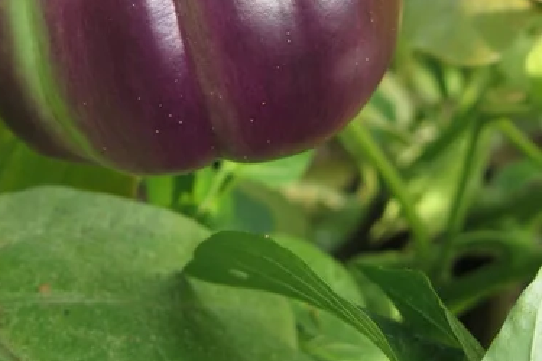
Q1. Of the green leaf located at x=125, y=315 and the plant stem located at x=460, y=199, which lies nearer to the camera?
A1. The green leaf.

